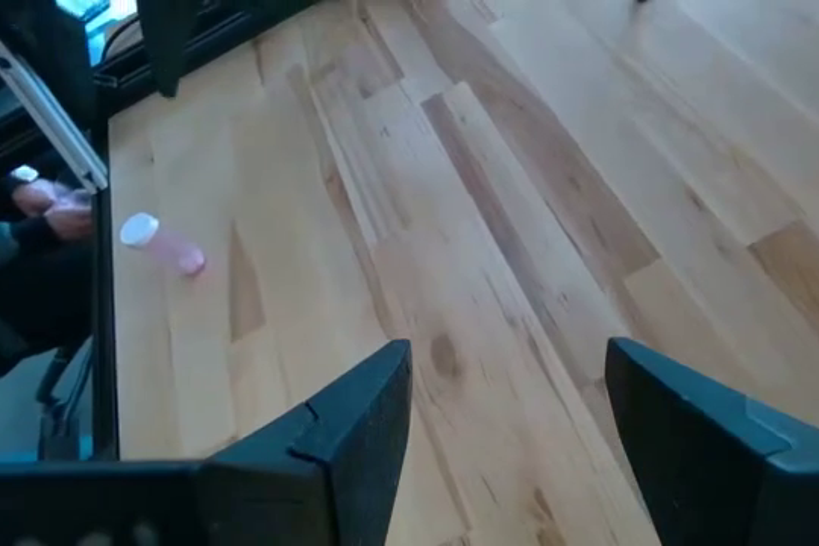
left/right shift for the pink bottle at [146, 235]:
25 cm left
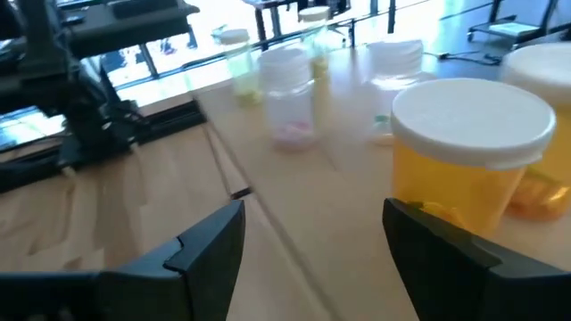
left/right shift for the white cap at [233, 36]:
6 cm left
